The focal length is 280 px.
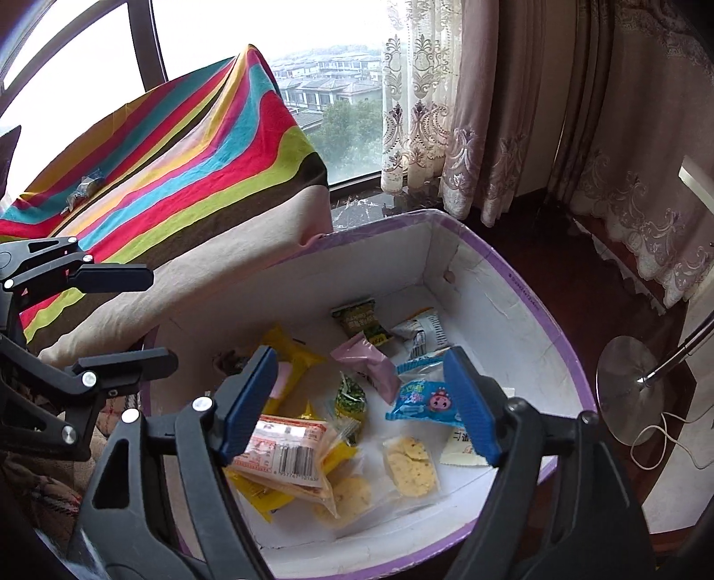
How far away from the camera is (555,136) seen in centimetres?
91.9

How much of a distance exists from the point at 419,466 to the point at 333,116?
0.98 meters

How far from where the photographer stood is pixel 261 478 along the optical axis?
0.14m

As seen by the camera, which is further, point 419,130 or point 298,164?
point 419,130

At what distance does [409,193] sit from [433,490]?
103.2 cm

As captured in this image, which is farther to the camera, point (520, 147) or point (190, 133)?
point (520, 147)

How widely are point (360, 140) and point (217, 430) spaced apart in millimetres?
1024

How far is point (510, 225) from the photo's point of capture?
52.51 inches

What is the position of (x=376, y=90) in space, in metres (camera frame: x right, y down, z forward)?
(0.066, -0.683, 0.811)

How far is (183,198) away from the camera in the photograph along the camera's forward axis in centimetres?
26.7

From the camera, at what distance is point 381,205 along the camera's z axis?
41.66 inches

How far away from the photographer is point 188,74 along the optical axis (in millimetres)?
409

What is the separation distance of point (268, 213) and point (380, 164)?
884 millimetres

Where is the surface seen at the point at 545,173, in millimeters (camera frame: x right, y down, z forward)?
(937, -538, 1057)

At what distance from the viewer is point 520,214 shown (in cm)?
126.2

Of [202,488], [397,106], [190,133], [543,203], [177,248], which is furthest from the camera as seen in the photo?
[543,203]

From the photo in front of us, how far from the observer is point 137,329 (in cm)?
15.7
